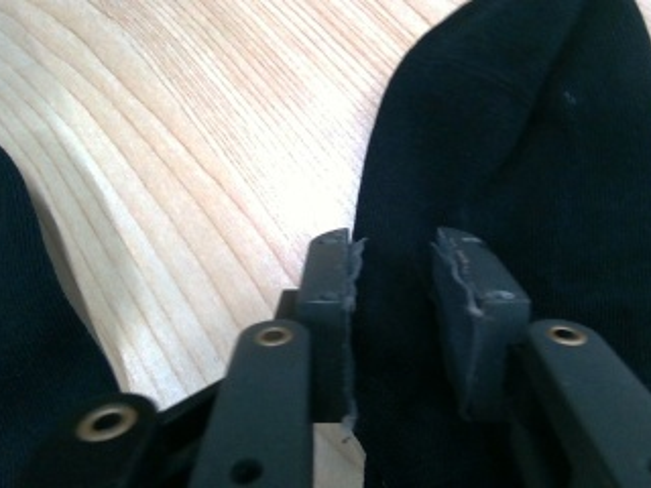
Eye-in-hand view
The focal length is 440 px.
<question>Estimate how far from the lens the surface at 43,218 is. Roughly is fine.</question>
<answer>Somewhere near 0.14 m.</answer>
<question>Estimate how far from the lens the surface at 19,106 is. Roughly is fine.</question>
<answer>Somewhere near 0.16 m.</answer>
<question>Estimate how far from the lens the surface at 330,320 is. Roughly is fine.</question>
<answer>Somewhere near 0.07 m.</answer>
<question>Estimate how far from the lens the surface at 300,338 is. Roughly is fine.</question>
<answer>Somewhere near 0.07 m.</answer>
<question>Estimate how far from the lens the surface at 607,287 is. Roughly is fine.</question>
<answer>Somewhere near 0.09 m.</answer>
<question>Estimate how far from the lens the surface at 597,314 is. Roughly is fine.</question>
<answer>Somewhere near 0.09 m.</answer>
